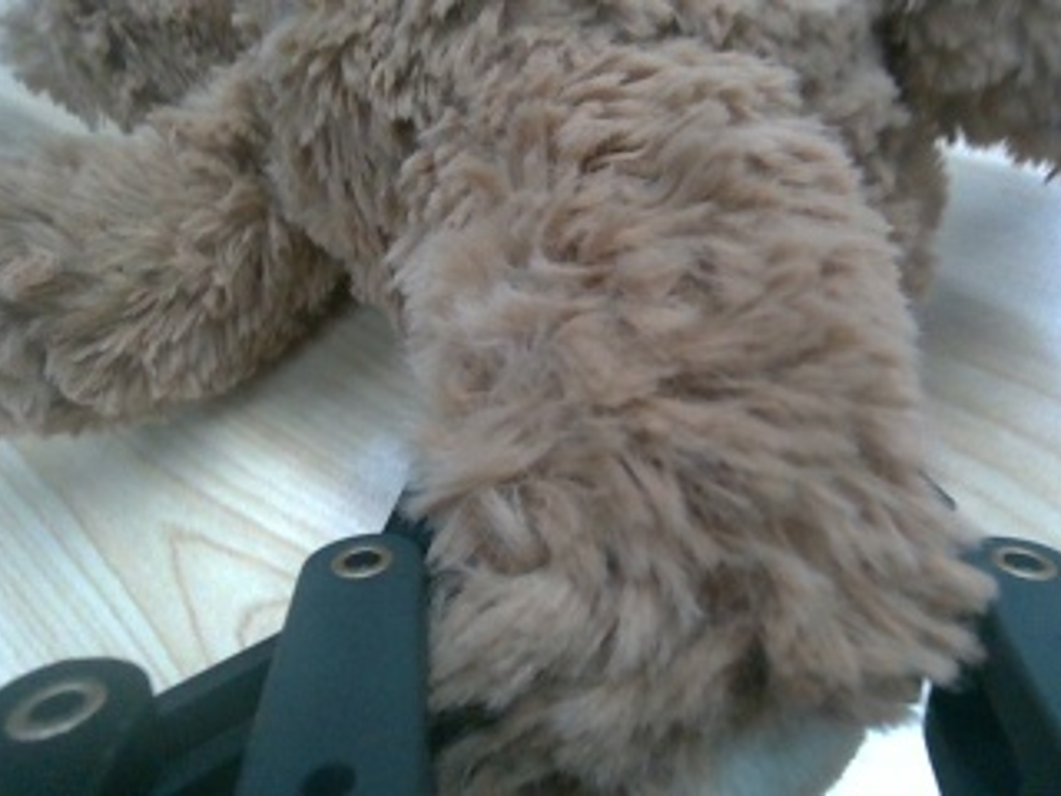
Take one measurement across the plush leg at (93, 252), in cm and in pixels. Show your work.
True span ≈ 5.2 cm
Edges: (69, 141), (130, 416)
Span in the image = √((130 - 69)² + (416 - 141)²) = 282 px
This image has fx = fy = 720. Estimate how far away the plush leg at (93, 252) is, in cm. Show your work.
Depth = focal length × true span / span in the image = 720 × 5.2 / 282 = 13.3 cm
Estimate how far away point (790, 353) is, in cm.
6.9
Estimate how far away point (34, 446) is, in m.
0.174
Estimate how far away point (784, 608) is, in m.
0.062
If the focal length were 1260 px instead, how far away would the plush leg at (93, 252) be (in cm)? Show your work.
Depth = focal length × true span / span in the image = 1260 × 5.2 / 282 = 23.2 cm
